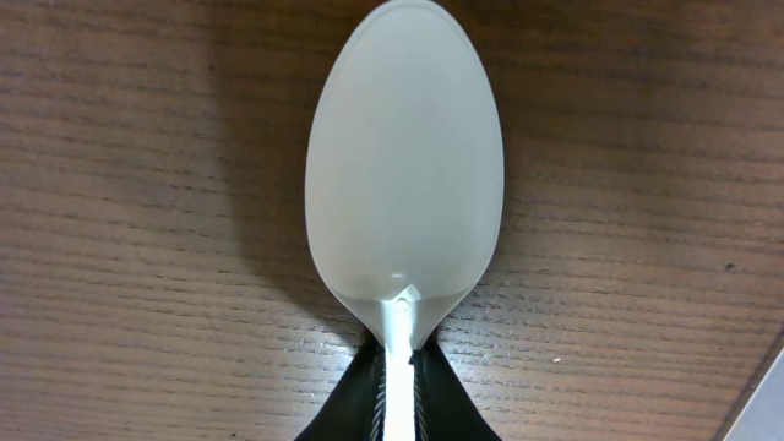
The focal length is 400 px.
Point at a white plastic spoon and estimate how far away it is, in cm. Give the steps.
Position in the image: (404, 179)
Endpoints: (306, 219), (500, 219)
Size in the image = 500 - 306 = 194 px
Real size ≈ 3.7 cm
Distance from the camera = focal length · real size / size in the image = 400 · 3.7 / 194 = 7.6 cm
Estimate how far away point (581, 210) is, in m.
0.08
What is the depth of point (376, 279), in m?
0.08
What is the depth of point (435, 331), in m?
0.09
